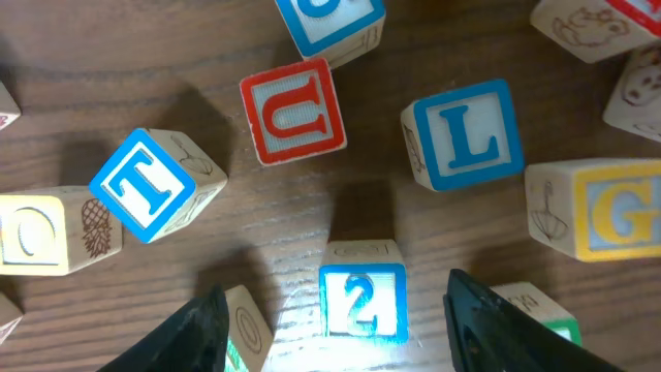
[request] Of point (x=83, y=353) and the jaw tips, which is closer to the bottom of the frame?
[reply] Point (x=83, y=353).
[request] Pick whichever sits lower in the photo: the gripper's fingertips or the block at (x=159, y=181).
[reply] The gripper's fingertips.
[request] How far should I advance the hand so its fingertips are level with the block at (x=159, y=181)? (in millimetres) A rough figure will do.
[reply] About 34 millimetres.
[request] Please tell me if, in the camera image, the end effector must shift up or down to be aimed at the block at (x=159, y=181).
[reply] Up.
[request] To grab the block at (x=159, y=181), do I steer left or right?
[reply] Left.
